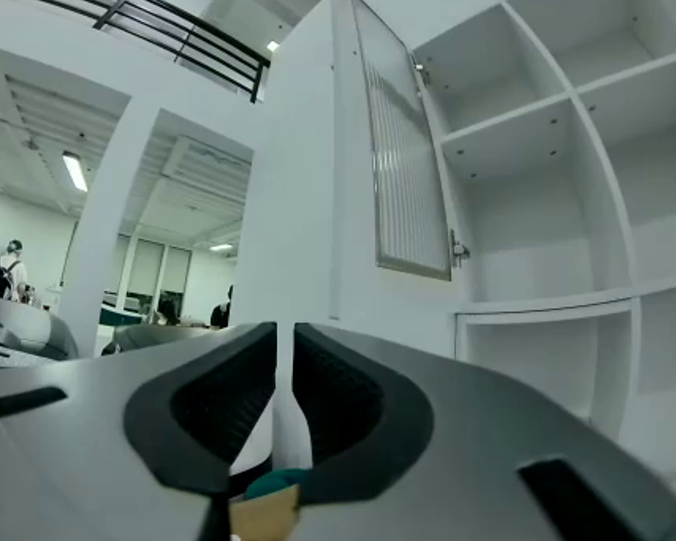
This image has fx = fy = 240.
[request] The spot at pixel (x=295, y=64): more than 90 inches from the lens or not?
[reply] no
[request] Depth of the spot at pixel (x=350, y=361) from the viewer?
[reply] The camera is 3.2 inches from the spot at pixel (x=350, y=361).
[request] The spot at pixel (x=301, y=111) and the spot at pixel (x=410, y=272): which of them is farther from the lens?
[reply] That would be the spot at pixel (x=301, y=111).
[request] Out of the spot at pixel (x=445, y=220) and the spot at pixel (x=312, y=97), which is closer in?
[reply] The spot at pixel (x=445, y=220) is the nearer one.
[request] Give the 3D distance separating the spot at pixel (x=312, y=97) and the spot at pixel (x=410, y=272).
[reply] Close to 54.8 inches.
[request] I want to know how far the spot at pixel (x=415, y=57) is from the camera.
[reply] The depth is 18.5 inches.
